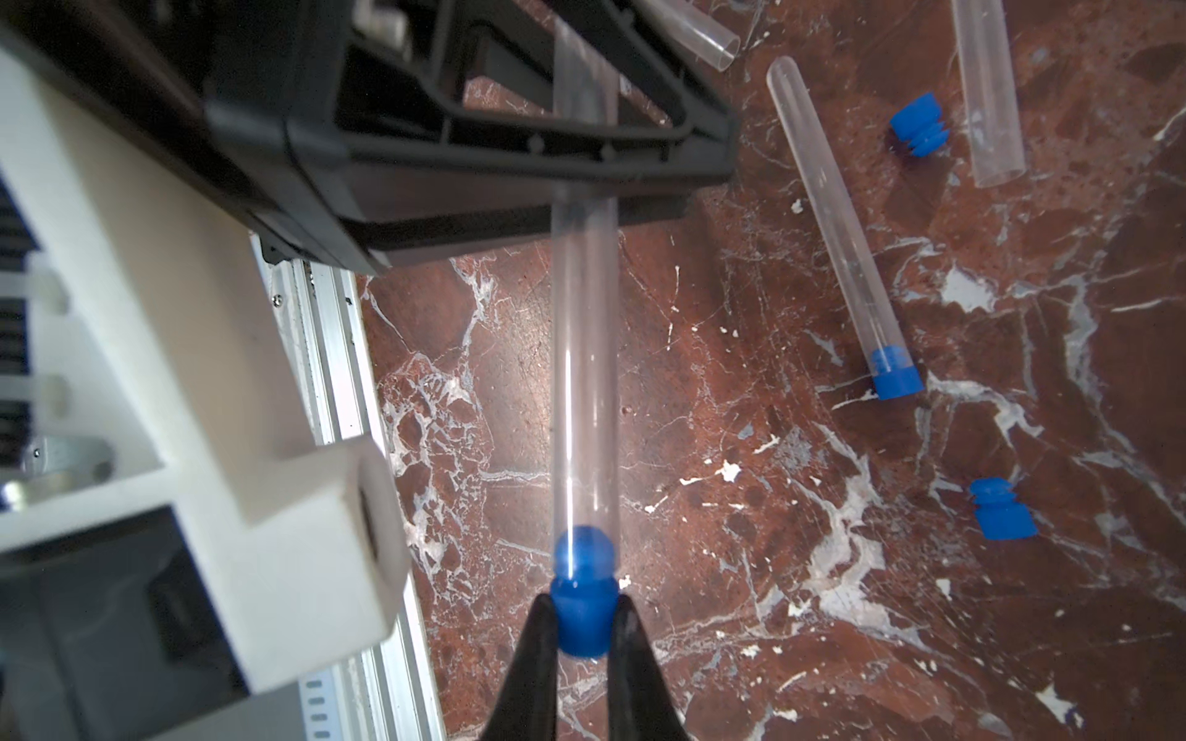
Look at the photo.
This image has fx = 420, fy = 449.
### Looking at the picture, what's the actual width of the blue stopper at [582, 593]? Tell me briefly.
Around 1.4cm, I'd say.

### closer one? the test tube at [895, 374] / the blue stopper at [582, 593]
Tell me briefly.
The blue stopper, I think.

